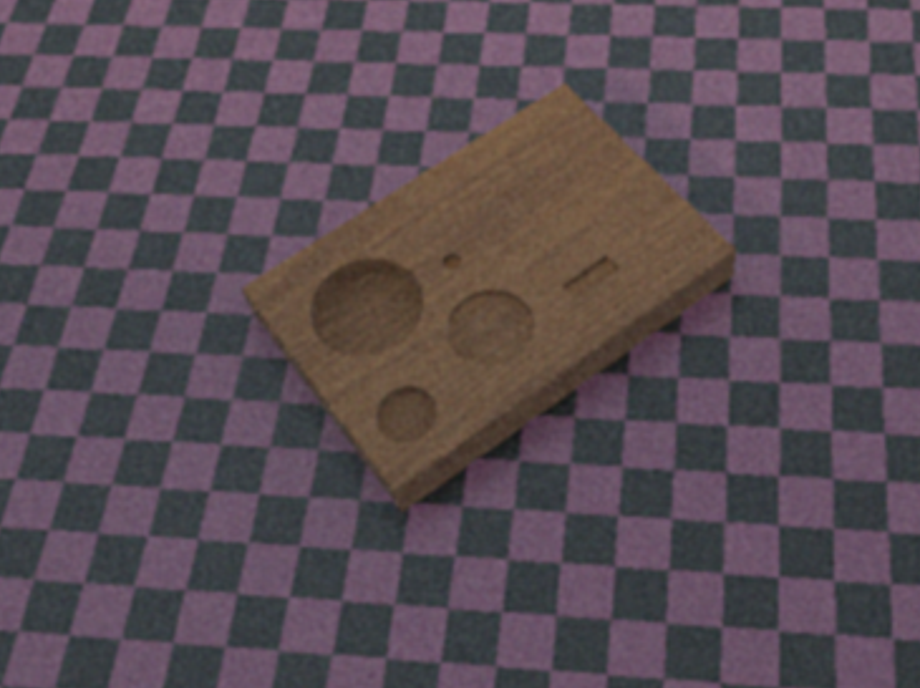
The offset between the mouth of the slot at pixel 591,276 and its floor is 0.3 cm.
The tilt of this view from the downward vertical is 30°.
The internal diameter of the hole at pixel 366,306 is 3.7 cm.
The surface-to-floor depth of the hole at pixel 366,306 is 1.0 cm.
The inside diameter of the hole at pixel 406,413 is 1.9 cm.
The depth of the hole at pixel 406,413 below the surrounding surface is 0.5 cm.
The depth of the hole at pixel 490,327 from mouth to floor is 0.4 cm.
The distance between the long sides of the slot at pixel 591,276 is 0.7 cm.
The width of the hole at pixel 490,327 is 2.8 cm.
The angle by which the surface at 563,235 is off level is 0°.
